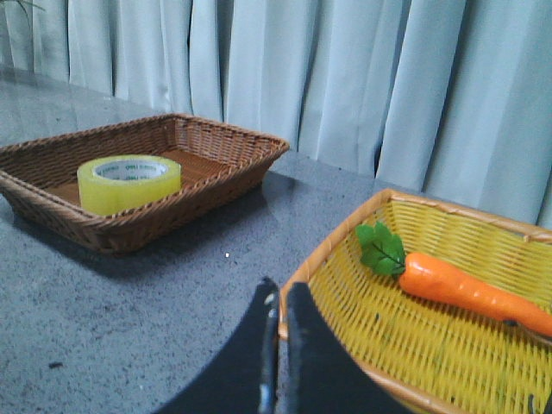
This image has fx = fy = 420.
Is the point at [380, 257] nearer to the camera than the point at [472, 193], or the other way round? The point at [380, 257].
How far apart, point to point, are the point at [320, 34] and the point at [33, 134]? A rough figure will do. About 53 cm.
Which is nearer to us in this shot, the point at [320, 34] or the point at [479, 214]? The point at [479, 214].
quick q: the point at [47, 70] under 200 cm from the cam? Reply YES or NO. YES.
